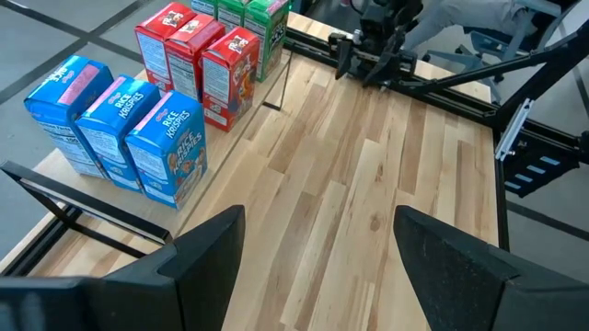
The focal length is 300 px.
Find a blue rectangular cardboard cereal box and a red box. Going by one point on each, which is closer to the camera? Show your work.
Blue rectangular cardboard cereal box: at (130, 97), depth ≈ 28.9 cm
Red box: at (230, 58), depth ≈ 34.6 cm
Comparison: 28.9 < 34.6
Closer: blue rectangular cardboard cereal box
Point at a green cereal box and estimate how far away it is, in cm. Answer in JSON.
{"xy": [267, 27], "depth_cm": 42.5}
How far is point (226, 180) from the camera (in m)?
0.566
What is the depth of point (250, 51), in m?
0.379
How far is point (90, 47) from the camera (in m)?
1.828
